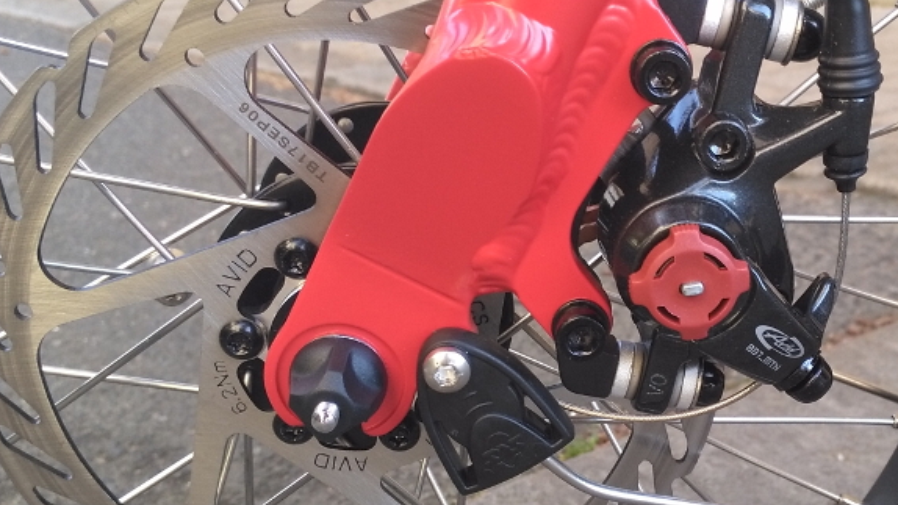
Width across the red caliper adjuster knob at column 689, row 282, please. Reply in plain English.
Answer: It measures about 2.5 cm.
